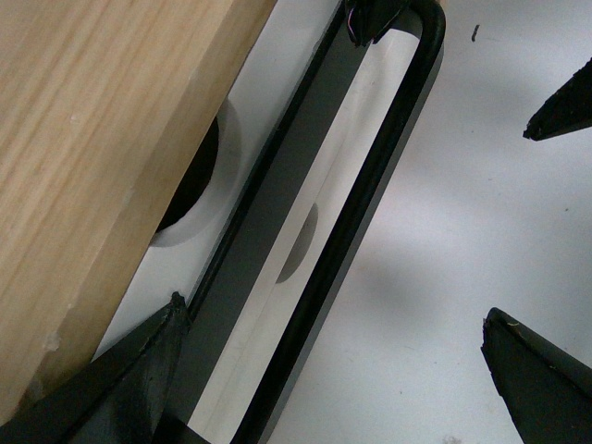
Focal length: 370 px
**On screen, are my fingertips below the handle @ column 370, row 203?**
Yep.

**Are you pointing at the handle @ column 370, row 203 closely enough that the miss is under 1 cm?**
Nope.

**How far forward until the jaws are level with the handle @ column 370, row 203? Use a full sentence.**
Depth-wise, along the approach, the handle @ column 370, row 203 lies in front of the fingers by 2.2 cm.

